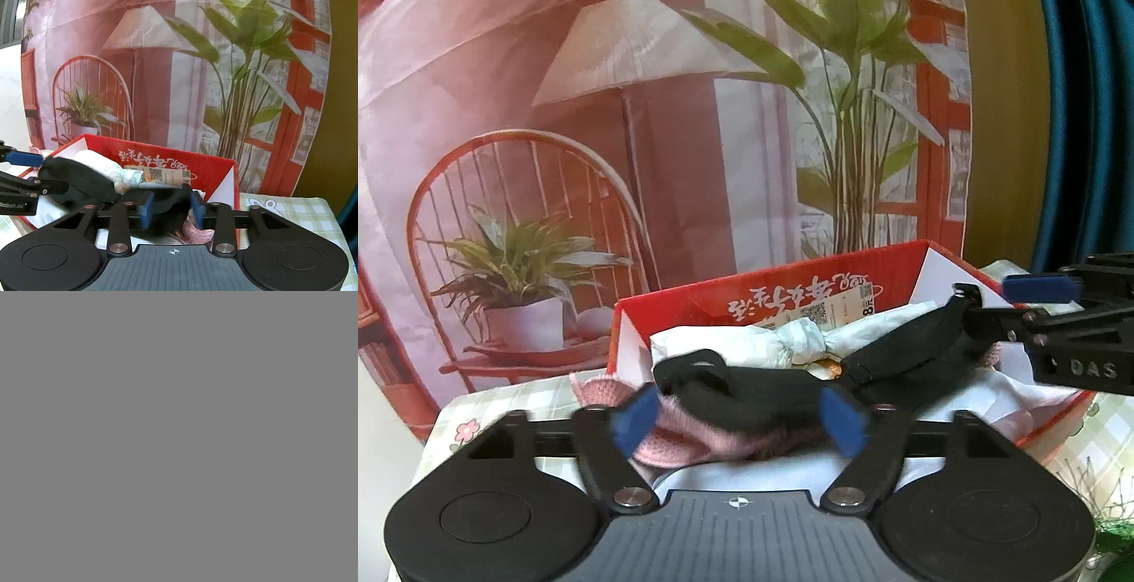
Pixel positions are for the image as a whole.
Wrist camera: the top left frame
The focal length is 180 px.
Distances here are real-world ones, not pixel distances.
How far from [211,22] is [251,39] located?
100 mm

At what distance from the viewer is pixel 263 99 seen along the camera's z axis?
37.8 cm

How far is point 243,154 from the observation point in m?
0.444

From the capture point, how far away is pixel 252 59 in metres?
0.351

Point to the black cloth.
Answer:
(171, 201)

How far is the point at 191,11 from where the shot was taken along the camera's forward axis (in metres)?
0.343

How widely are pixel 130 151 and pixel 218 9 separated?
1.228 ft

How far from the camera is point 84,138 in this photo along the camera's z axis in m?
0.341

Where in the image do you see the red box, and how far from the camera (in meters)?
(156,150), 0.309 meters

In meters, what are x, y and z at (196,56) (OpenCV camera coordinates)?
(0.042, -0.209, 0.390)

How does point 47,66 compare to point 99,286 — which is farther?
point 47,66

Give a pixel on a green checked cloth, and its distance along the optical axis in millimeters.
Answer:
[289, 208], 353 millimeters

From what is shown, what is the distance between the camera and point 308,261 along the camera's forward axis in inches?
1.55

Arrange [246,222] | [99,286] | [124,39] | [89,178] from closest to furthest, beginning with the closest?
[99,286] → [246,222] → [89,178] → [124,39]

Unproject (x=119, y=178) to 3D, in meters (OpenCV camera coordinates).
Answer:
(-0.095, 0.053, 0.277)

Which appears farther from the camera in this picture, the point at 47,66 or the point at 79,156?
the point at 47,66

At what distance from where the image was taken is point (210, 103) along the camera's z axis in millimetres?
426

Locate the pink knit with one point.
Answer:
[198,234]

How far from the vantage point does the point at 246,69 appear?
1.197 feet

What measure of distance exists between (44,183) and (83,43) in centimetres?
50.1

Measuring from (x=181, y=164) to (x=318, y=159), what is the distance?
378 mm
